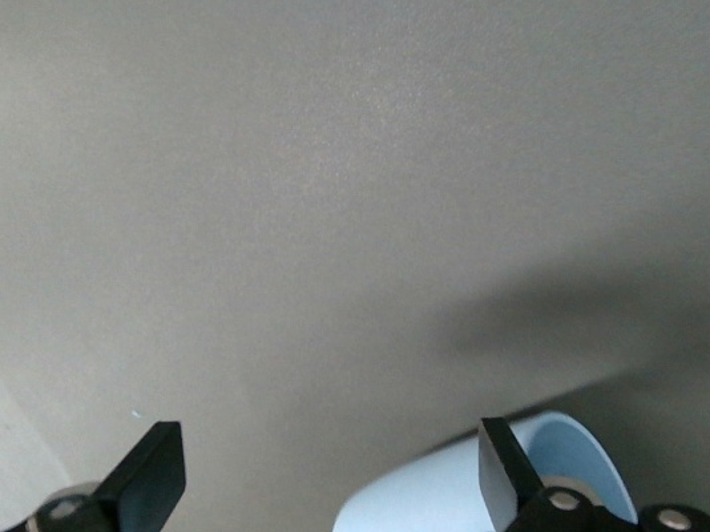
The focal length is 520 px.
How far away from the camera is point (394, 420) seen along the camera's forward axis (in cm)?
24.1

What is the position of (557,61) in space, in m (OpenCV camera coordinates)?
(0.064, -0.064, 0.159)

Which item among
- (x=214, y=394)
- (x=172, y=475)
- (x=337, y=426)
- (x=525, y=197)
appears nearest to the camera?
(x=172, y=475)

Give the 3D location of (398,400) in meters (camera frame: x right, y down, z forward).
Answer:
(0.020, 0.061, 0.236)

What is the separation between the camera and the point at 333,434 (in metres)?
0.26

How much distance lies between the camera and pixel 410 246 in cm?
20.6

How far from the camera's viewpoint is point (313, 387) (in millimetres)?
259

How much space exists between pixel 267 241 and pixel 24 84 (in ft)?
0.57

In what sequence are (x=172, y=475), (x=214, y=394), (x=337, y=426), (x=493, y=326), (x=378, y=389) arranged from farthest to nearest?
(x=214, y=394) → (x=337, y=426) → (x=378, y=389) → (x=493, y=326) → (x=172, y=475)

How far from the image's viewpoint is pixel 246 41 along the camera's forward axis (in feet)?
0.69

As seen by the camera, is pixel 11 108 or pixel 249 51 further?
pixel 11 108

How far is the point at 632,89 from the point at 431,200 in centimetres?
7.5

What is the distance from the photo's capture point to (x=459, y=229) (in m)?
0.19

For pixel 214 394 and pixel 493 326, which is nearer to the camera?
pixel 493 326

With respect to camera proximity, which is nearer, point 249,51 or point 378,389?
point 249,51

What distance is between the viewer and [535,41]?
16.0 cm

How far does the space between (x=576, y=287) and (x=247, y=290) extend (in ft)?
0.50

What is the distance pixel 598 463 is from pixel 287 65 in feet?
0.64

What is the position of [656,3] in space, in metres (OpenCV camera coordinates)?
(0.085, -0.074, 0.142)

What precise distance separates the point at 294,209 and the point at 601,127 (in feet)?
0.41

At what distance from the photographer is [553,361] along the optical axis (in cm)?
19.3

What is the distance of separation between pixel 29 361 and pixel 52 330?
54 millimetres

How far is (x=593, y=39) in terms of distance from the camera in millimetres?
152
